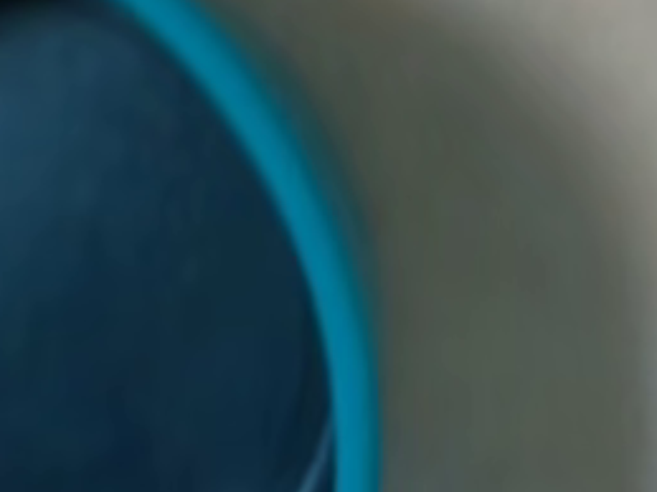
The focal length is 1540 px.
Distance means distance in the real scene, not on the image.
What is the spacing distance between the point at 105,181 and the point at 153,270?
0.043 ft

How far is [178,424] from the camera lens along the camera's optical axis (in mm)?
205

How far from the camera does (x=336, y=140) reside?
199 millimetres

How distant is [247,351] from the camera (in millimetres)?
203

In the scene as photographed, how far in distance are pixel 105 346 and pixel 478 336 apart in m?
0.049

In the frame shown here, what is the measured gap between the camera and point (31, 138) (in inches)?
7.93

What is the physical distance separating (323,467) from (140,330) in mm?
30

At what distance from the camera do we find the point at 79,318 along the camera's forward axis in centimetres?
20.4

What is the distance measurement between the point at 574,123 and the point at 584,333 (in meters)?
0.027

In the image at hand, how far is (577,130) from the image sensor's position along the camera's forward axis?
196mm

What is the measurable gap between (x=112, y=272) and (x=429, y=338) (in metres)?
0.043

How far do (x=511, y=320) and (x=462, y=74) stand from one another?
0.105 feet

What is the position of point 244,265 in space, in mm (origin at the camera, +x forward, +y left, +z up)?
(202, 11, -2)

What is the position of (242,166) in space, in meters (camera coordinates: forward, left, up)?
(0.200, 0.011, 0.010)

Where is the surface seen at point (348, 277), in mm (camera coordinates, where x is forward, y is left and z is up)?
(132, -2, -3)

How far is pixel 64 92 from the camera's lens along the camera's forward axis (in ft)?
0.657

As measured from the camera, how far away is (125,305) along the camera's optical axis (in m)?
0.204

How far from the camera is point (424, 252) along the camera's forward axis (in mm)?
200
